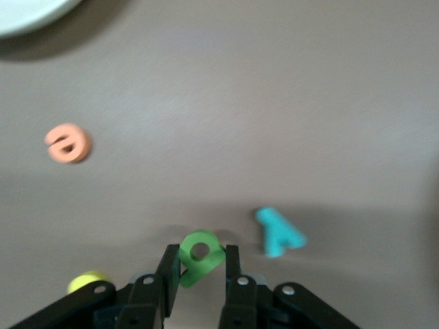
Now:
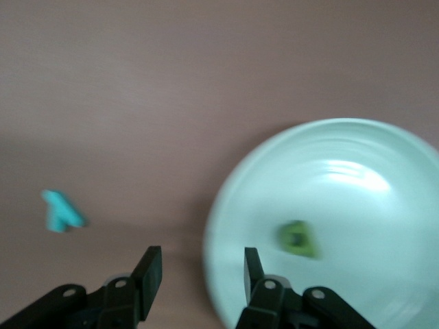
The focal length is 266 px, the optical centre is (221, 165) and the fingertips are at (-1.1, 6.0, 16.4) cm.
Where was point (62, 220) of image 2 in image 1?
[282, 241]
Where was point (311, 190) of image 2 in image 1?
out of view
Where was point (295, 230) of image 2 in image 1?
out of view
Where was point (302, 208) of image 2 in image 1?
out of view
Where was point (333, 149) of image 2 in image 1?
out of view
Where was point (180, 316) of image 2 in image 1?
out of view
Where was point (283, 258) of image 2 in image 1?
out of view
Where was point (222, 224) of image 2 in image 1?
out of view
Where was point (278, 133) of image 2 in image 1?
out of view
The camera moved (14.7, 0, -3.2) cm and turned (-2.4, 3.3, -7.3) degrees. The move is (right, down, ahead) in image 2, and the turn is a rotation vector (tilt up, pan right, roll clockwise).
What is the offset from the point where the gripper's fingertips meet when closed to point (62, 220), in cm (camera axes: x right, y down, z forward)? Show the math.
In image 1: (282, 241)
Lens distortion: small
Without the rotation = (282, 241) rotated by (2.4, -3.3, 7.3) degrees = (256, 234)
Disparity in x = 256 - 62 = 194 px
Pixels from centre = 256 - 221 = 35 px
Depth = (focal length * move right - pixels from centre * move ahead) / disparity = (266 * 14.7 - 35 * (-3.2)) / 194 = (3910.2 - (-112)) / 194 = 4022.2 / 194 = 20.7 cm
Right of the camera = (x - centre x) * depth / focal length = (62 - 221) * 20.7 / 266 = -12.4 cm
Down from the camera = (y - centre y) * depth / focal length = (220 - 165) * 20.7 / 266 = 4.3 cm
Offset = (right, down, depth) - fingertips = (-12.4, 4.3, 20.7) - (-1.1, 6.0, 16.4) = (-11.3, -1.7, 4.3) cm
If I closed now, would that point be between the fingertips? no
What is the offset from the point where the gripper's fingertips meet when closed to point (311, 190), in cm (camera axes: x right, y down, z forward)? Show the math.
In image 1: out of view, so can't triangulate
Depth ~ 21.3 cm
Right of the camera = (x - centre x) * depth / focal length = (311 - 221) * 21.3 / 266 = 7.2 cm
Down from the camera = (y - centre y) * depth / focal length = (190 - 165) * 21.3 / 266 = 2.0 cm
Offset = (right, down, depth) - fingertips = (7.2, 2.0, 21.3) - (-1.1, 6.0, 16.4) = (8.3, -4.0, 4.9) cm
If I closed now, would that point be between the fingertips? no
